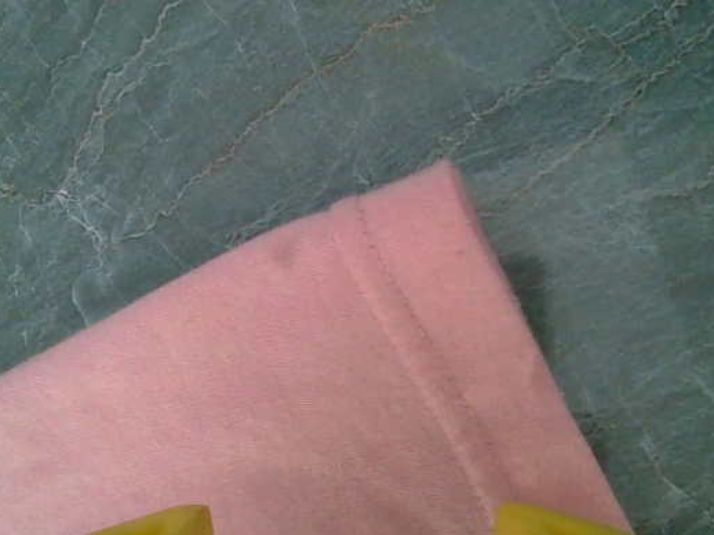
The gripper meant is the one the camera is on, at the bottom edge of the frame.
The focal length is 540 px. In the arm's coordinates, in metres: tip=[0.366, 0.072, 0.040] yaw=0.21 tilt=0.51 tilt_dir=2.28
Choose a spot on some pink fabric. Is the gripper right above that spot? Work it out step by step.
Pink fabric: pixel (339, 385)
Going straight down, the gripper lands at: (369, 504)
Error right in the picture ≈ -0.004 m
Error up in the picture ≈ 0.023 m
Picture right, in the arm's axes = (cos(yaw), sin(yaw)) = (cos(0.21), sin(0.21)) = (0.978, 0.208)
Picture up, in the arm's axes = (-sin(yaw), cos(yaw)) = (-0.208, 0.978)
Move = error right × picture right + error up × picture up = -0.004 × (0.978, 0.208) + 0.023 × (-0.208, 0.978) = (-0.009, 0.022) m
Goal = tip + move = (0.366, 0.072) + (-0.009, 0.022) = (0.357, 0.094) m
Distance to move = √((-0.009)² + 0.022²) = 0.024 m
Lined up (within 0.02 m)? 0.024 ≥ 0.02, so no
